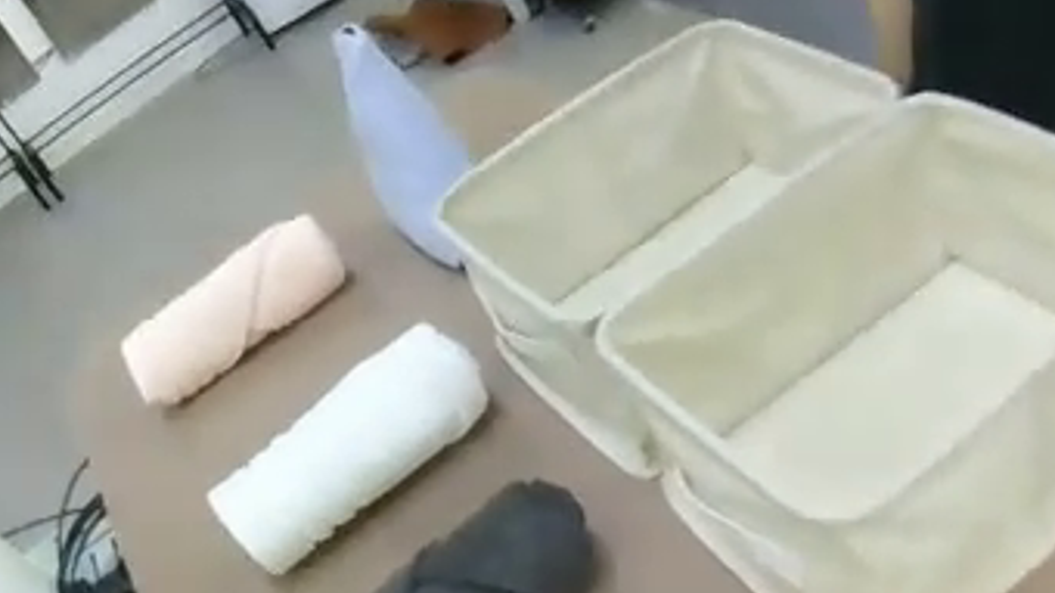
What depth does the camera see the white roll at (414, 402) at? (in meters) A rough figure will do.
0.79 m

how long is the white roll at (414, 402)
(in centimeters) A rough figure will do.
21 cm

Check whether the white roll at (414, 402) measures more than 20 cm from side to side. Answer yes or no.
No

